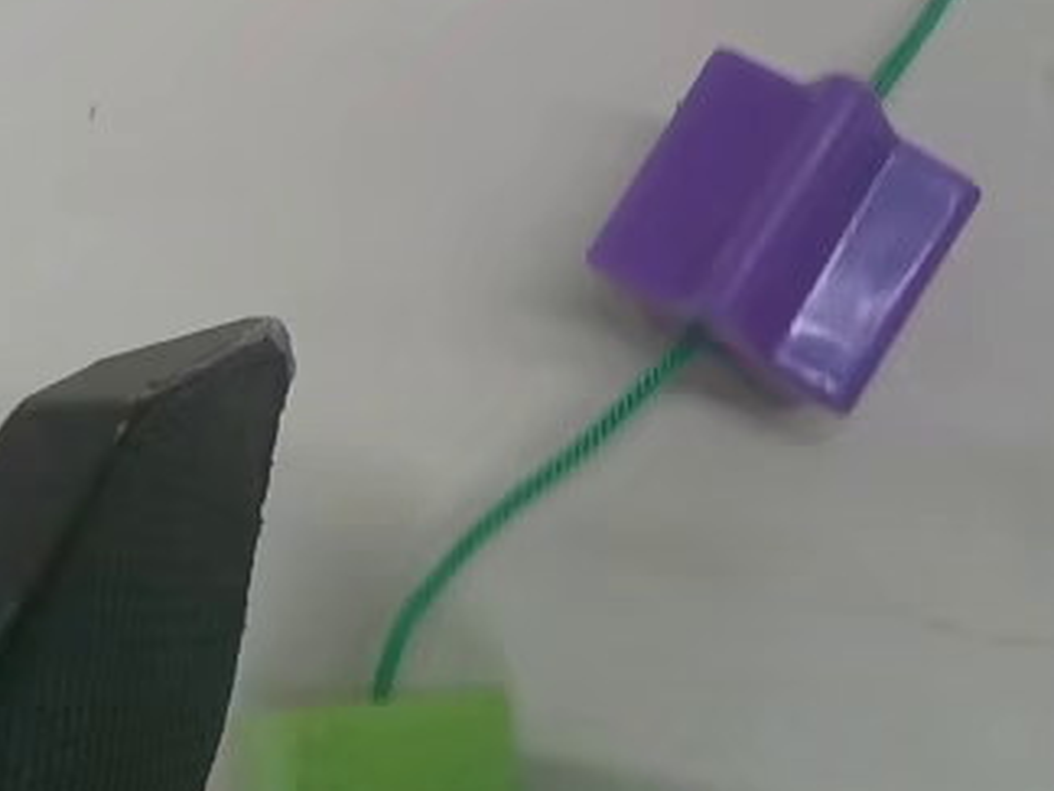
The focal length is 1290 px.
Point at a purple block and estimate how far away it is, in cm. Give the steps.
Position in the image: (779, 222)
Edges: (663, 138), (916, 296)
Size in pixels = sqrt((916 - 663)^2 + (296 - 138)^2) = 298 px
Physical size: about 3.2 cm
Distance from the camera = focal length * physical size / size in pixels = 1290 * 3.2 / 298 = 13.9 cm
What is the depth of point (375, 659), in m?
0.150
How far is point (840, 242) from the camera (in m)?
0.135
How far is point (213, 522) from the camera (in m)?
0.085
